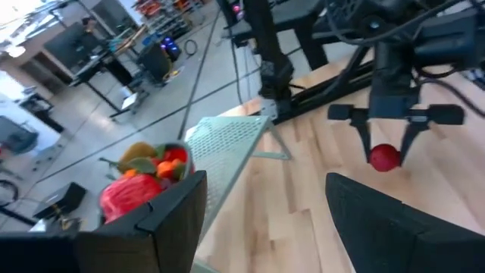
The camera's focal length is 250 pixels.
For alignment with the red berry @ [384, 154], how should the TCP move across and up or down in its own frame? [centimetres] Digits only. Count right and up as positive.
22.1, -10.7
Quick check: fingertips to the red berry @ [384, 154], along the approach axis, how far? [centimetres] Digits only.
27.6
